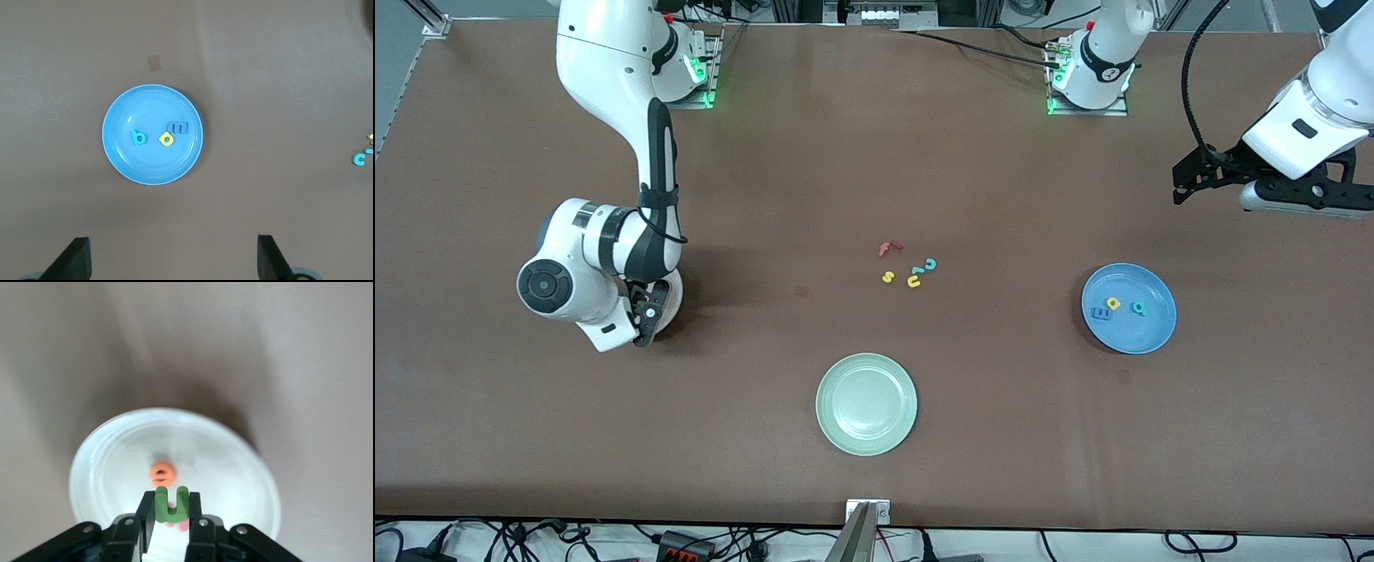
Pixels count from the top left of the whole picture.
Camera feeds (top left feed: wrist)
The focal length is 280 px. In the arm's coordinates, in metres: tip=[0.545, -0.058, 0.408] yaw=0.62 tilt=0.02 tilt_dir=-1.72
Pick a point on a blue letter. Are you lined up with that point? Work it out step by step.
Blue letter: pixel (177, 128)
Where the gripper would land: (191, 144)
Error right in the picture: about -0.028 m
Error up in the picture: about 0.033 m
Picture right, in the arm's axes = (cos(yaw), sin(yaw)) = (cos(0.62), sin(0.62)) = (0.814, 0.581)
Picture up, in the arm's axes = (-sin(yaw), cos(yaw)) = (-0.581, 0.814)
Move = error right * picture right + error up * picture up = -0.028 * (0.814, 0.581) + 0.033 * (-0.581, 0.814) = (-0.042, 0.011) m
Target = tip + move = (0.545, -0.058) + (-0.042, 0.011) = (0.503, -0.047) m
Length of the move = sqrt((-0.042)^2 + 0.011^2) = 0.043 m
Lined up (within 0.02 m)? 0.043 >= 0.02, so no
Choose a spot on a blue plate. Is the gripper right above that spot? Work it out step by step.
Blue plate: pixel (121, 112)
Where the gripper would land: (191, 144)
Error right in the picture: about -0.137 m
Error up in the picture: about 0.066 m
Picture right, in the arm's axes = (cos(yaw), sin(yaw)) = (cos(0.62), sin(0.62)) = (0.814, 0.581)
Picture up, in the arm's axes = (-sin(yaw), cos(yaw)) = (-0.581, 0.814)
Move = error right * picture right + error up * picture up = -0.137 * (0.814, 0.581) + 0.066 * (-0.581, 0.814) = (-0.150, -0.026) m
Target = tip + move = (0.545, -0.058) + (-0.150, -0.026) = (0.395, -0.084) m
Length of the move = sqrt((-0.150)^2 + (-0.026)^2) = 0.152 m
Lined up (within 0.02 m)? 0.152 >= 0.02, so no
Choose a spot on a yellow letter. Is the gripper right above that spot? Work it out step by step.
Yellow letter: pixel (167, 139)
Where the gripper would land: (191, 144)
Error right in the picture: about -0.048 m
Error up in the picture: about 0.011 m
Picture right, in the arm's axes = (cos(yaw), sin(yaw)) = (cos(0.62), sin(0.62)) = (0.814, 0.581)
Picture up, in the arm's axes = (-sin(yaw), cos(yaw)) = (-0.581, 0.814)
Move = error right * picture right + error up * picture up = -0.048 * (0.814, 0.581) + 0.011 * (-0.581, 0.814) = (-0.045, -0.019) m
Target = tip + move = (0.545, -0.058) + (-0.045, -0.019) = (0.500, -0.077) m
Length of the move = sqrt((-0.045)^2 + (-0.019)^2) = 0.049 m
Lined up (within 0.02 m)? 0.049 >= 0.02, so no
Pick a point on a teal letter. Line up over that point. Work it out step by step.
Teal letter: pixel (138, 138)
Where the gripper would land: (191, 144)
Error right in the picture: about -0.107 m
Error up in the picture: about 0.014 m
Picture right, in the arm's axes = (cos(yaw), sin(yaw)) = (cos(0.62), sin(0.62)) = (0.814, 0.581)
Picture up, in the arm's axes = (-sin(yaw), cos(yaw)) = (-0.581, 0.814)
Move = error right * picture right + error up * picture up = -0.107 * (0.814, 0.581) + 0.014 * (-0.581, 0.814) = (-0.095, -0.051) m
Target = tip + move = (0.545, -0.058) + (-0.095, -0.051) = (0.450, -0.109) m
Length of the move = sqrt((-0.095)^2 + (-0.051)^2) = 0.108 m
Lined up before the move (within 0.02 m)? 0.108 >= 0.02, so no
